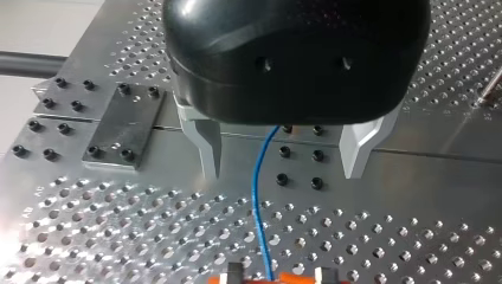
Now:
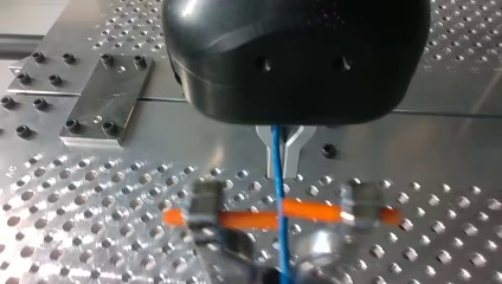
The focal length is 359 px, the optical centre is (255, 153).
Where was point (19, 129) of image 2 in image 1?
[45, 152]
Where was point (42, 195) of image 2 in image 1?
[67, 215]
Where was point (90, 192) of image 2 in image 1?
[109, 213]
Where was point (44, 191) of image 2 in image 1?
[69, 210]
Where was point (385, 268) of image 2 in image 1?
out of view
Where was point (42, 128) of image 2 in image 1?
[65, 151]
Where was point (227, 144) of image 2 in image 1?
[229, 174]
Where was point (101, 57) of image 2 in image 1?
[118, 86]
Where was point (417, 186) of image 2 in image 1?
[390, 218]
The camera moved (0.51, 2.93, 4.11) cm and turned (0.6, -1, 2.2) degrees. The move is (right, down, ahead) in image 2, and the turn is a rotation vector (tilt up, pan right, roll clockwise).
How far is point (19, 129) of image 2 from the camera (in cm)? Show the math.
In image 1: (45, 152)
Lens distortion: small
Corrected for the turn = (45, 152) rotated by (-0.6, 1, -2.2) degrees = (53, 164)
Disparity in y = 164 − 129 = 35 px
Pixels from centre = 164 − 153 = 11 px
Depth = (focal length × move down − pixels from centre × move ahead) / disparity = (359 × 2.93 − 11 × 4.11) / 35 = (1051.87 − 45.21) / 35 = 1006.66 / 35 = 28.8 cm
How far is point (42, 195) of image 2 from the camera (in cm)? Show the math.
In image 1: (67, 215)
Lens distortion: small
Corrected for the turn = (67, 215) rotated by (-0.6, 1, -2.2) degrees = (77, 225)
Disparity in x = 77 − 42 = 35 px
Pixels from centre = 77 − 255 = -178 px
Depth = (focal length × move right − pixels from centre × move ahead) / disparity = (359 × 0.51 − (-178) × 4.11) / 35 = (183.09 − (-731.58)) / 35 = 914.67 / 35 = 26.1 cm
